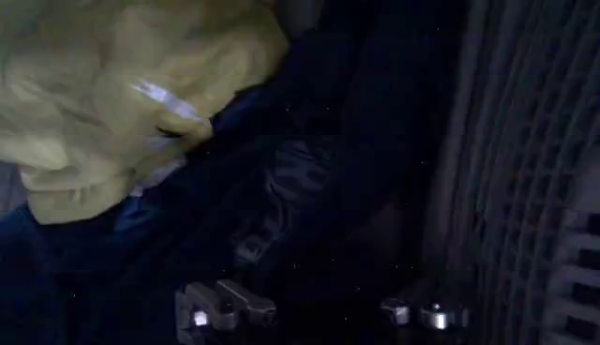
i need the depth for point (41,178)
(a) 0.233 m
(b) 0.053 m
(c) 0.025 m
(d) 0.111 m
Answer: a
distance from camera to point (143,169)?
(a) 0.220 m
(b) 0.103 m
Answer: a
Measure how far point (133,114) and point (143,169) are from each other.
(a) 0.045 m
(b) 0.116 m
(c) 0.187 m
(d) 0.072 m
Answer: a
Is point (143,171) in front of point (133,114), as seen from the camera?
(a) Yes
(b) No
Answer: b
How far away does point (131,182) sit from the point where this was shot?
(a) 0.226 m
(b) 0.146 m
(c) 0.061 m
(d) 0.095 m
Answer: a
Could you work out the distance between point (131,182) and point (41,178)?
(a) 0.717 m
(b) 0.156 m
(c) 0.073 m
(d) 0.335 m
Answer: c
